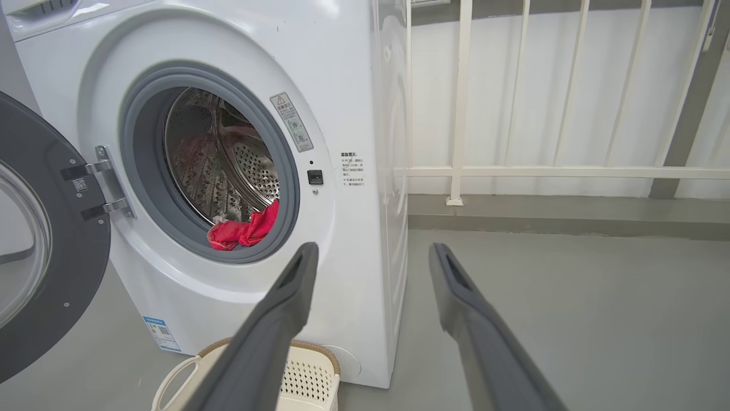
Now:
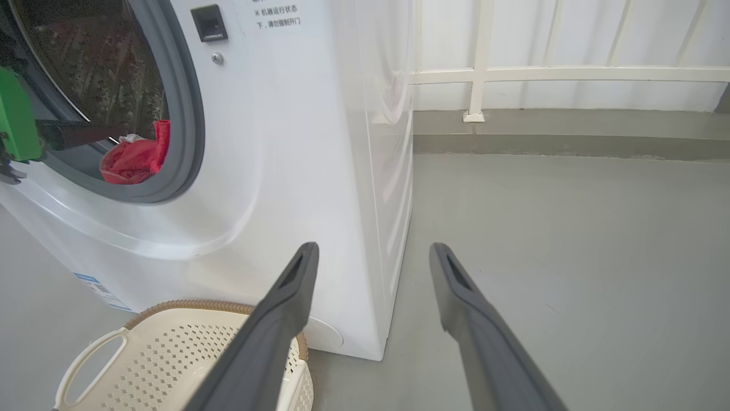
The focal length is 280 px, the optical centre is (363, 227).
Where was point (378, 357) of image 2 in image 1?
[386, 385]
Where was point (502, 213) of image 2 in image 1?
[479, 278]
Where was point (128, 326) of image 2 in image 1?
[201, 355]
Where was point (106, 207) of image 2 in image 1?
[203, 265]
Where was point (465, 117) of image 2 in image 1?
[447, 202]
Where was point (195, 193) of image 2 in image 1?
[277, 258]
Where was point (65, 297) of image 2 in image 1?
[113, 343]
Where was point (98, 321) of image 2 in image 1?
[146, 362]
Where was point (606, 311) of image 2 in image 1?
[559, 352]
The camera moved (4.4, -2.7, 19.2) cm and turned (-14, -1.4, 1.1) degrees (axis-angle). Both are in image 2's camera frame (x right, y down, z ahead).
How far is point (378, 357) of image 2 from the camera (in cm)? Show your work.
Match in image 1: (386, 385)
Lens distortion: small
Without the rotation = (386, 385) rotated by (14, 1.4, -1.1) degrees = (393, 304)
Disparity in y = 304 − 357 = -53 px
Pixels from centre = 304 − 227 = 77 px
Depth = (focal length × move down − pixels from centre × move ahead) / disparity = (280 × (-2.7) − 77 × 19.2) / (-53) = (-756 − 1478.4) / (-53) = -2234.4 / (-53) = 42.2 cm
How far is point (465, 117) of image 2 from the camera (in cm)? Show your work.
Match in image 1: (447, 202)
Lens distortion: small
Without the rotation = (447, 202) rotated by (14, 1.4, -1.1) degrees = (458, 128)
Disparity in y = 128 − 117 = 11 px
Pixels from centre = 128 − 227 = -99 px
Depth = (focal length × move down − pixels from centre × move ahead) / disparity = (280 × (-2.7) − (-99) × 19.2) / 11 = (-756 − (-1900.8)) / 11 = 1144.8 / 11 = 104.1 cm
